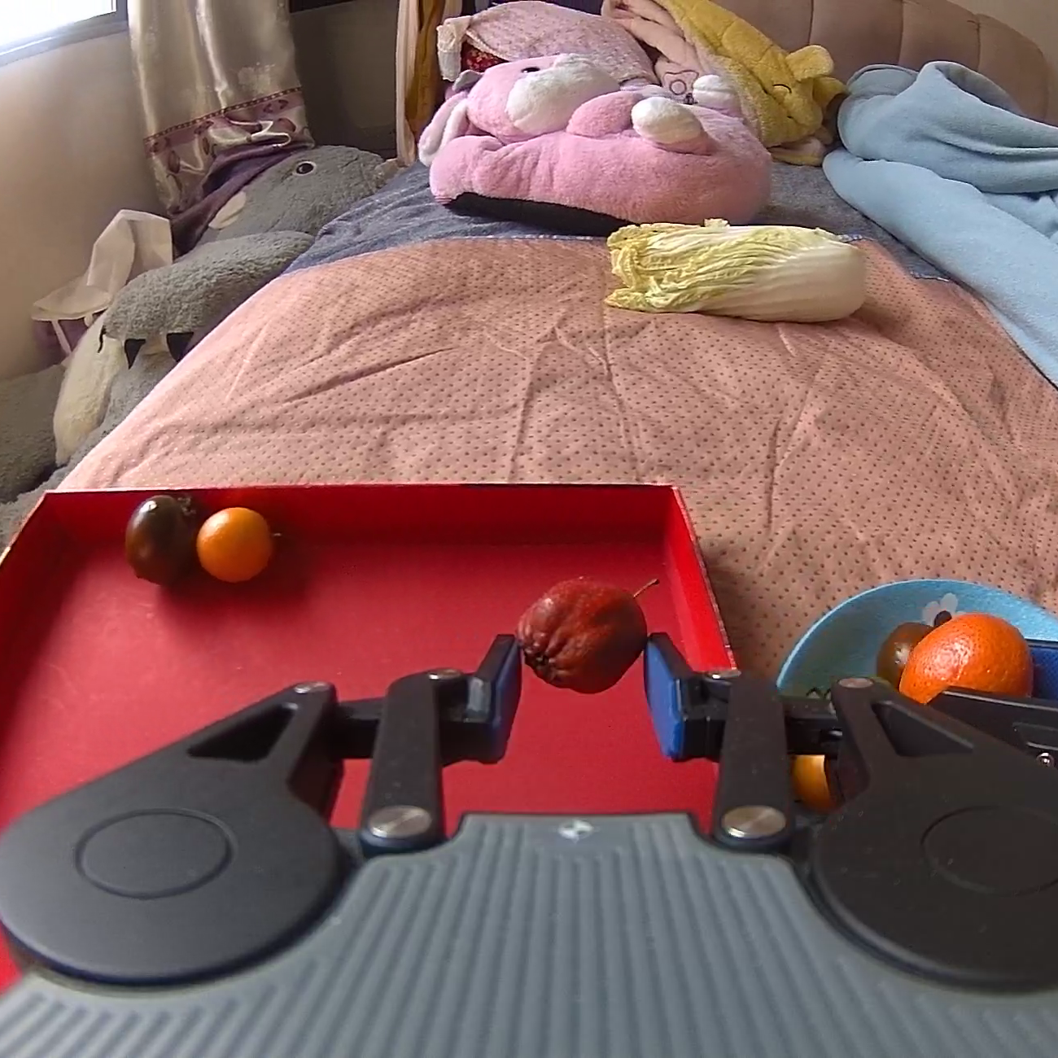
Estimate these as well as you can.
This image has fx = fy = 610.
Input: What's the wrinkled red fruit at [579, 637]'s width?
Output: I'd put it at 3.1 cm.
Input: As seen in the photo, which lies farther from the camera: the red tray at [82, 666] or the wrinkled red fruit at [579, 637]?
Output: The red tray is the farther one.
